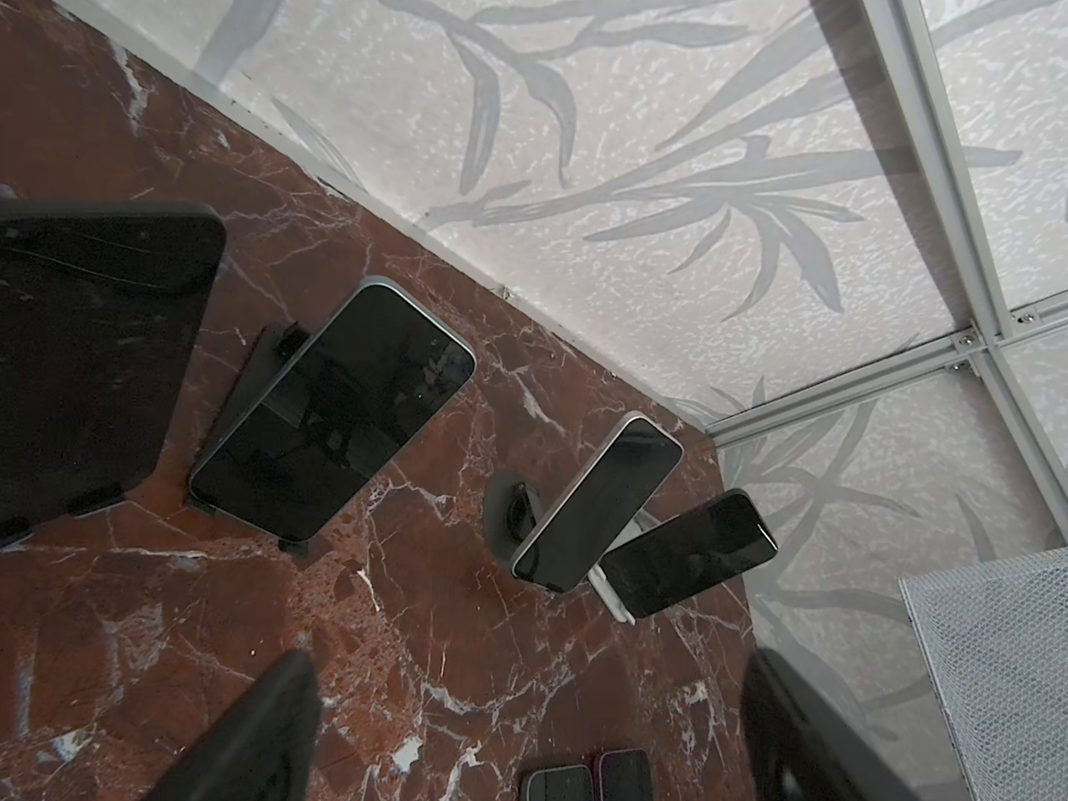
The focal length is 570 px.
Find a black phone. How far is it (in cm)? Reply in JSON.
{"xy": [356, 392], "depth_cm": 27.8}
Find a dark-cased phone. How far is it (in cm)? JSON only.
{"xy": [79, 286], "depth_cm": 17.3}
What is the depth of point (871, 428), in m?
0.801
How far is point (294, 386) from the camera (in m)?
0.269
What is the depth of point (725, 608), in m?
0.722
